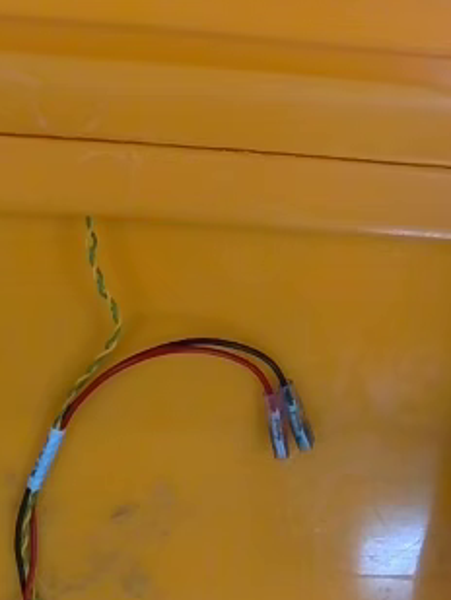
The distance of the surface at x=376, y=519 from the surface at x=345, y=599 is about 35 mm.
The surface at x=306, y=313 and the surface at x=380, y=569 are 103 mm apart.
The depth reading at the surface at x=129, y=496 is 247 mm.
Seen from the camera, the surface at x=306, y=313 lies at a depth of 233 mm.
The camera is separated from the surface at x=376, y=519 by 263 mm.
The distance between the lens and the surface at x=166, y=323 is 228 mm.
